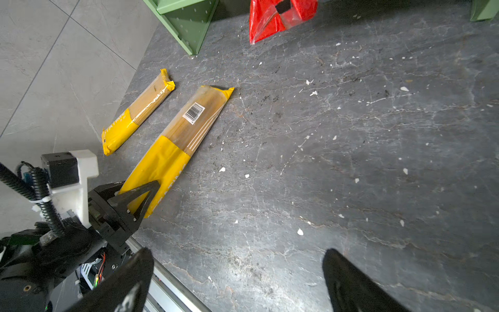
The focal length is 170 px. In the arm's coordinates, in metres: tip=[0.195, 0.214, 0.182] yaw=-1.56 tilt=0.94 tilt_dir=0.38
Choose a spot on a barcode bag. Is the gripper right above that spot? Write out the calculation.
Barcode bag: pixel (162, 165)
Spot straight below the gripper: (293, 240)
Error right in the image ≈ -0.199 m
Error up in the image ≈ 0.113 m
Image right, in the arm's axes = (cos(yaw), sin(yaw)) = (cos(-1.56), sin(-1.56)) = (0.011, -1.000)
Image up, in the arm's axes = (-sin(yaw), cos(yaw)) = (1.000, 0.011)
Move = error right × image right + error up × image up = -0.199 × (0.011, -1.000) + 0.113 × (1.000, 0.011) = (0.111, 0.200) m
Goal = tip + move = (0.195, 0.214) + (0.111, 0.200) = (0.306, 0.414) m
Length of the move = √(0.111² + 0.200²) = 0.229 m
Lined up (within 0.02 m)? 0.229 ≥ 0.02, so no
